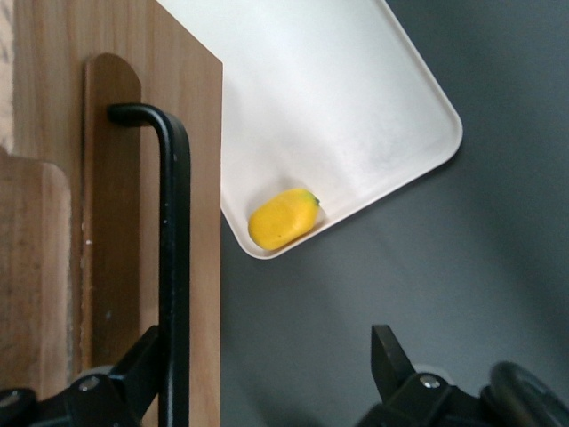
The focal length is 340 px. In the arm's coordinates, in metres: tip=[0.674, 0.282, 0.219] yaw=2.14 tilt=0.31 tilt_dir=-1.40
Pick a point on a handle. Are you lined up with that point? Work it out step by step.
Handle: at (127, 115)
Going straight down, the gripper lands at: (341, 259)
Gap right in the image ~ -0.049 m
Gap up in the image ~ 0.096 m
Image right, in the arm's axes = (cos(yaw), sin(yaw)) = (cos(2.14), sin(2.14)) = (-0.539, 0.842)
Image up, in the arm's axes = (-sin(yaw), cos(yaw)) = (-0.842, -0.539)
Move = gap right * image right + gap up * image up = -0.049 * (-0.539, 0.842) + 0.096 * (-0.842, -0.539) = (-0.054, -0.093) m
Target = tip + move = (0.674, 0.282) + (-0.054, -0.093) = (0.620, 0.189) m
Distance to move = sqrt((-0.054)**2 + (-0.093)**2) = 0.108 m
Lined up (within 0.02 m)? 0.108 >= 0.02, so no
